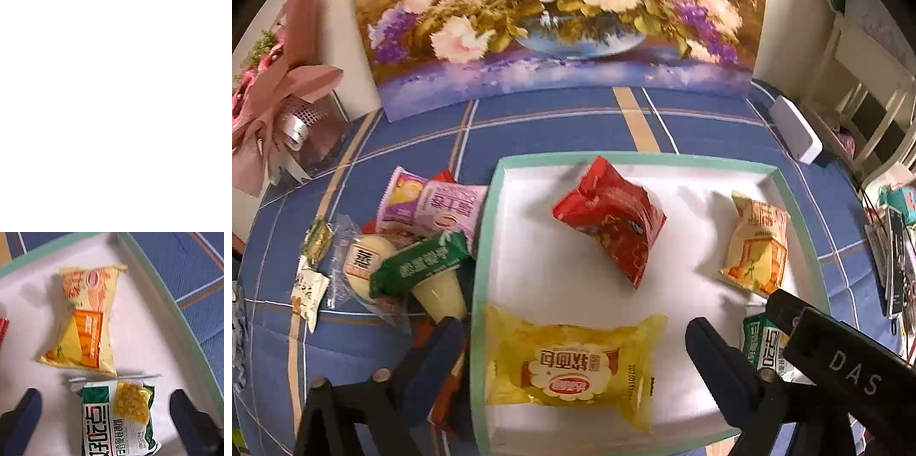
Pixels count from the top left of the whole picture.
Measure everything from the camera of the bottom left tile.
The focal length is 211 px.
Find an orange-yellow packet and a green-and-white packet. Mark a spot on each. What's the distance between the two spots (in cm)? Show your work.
Orange-yellow packet: pixel (86, 323), depth ≈ 15.4 cm
Green-and-white packet: pixel (120, 426), depth ≈ 13.8 cm
Difference in the image plane ≈ 7.7 cm
Depth difference = 15.4 − 13.8 = 1.6 cm
Total distance = √(difference in the image plane² + depth difference²) = √(7.7² + 1.6²) = 7.9 cm
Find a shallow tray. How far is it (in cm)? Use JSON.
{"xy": [65, 244], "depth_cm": 20.8}
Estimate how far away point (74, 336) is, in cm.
15.3
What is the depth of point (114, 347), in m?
0.186
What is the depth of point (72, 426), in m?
0.168
